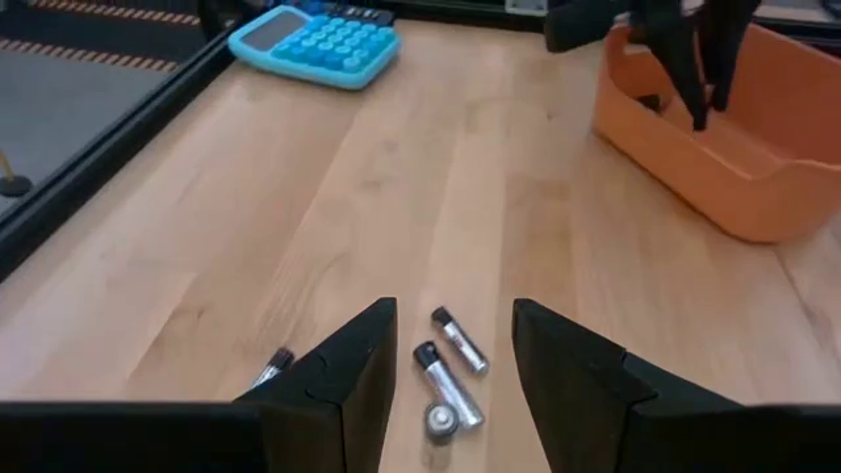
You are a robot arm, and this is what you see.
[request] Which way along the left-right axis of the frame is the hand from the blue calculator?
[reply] Right.
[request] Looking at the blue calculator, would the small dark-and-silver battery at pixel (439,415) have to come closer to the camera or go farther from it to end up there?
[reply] Farther.
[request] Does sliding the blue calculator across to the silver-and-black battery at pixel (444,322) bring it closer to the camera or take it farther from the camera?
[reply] Closer.
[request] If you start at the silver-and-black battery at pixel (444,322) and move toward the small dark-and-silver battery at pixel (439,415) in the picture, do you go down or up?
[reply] Down.
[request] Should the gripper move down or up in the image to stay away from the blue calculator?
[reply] Down.
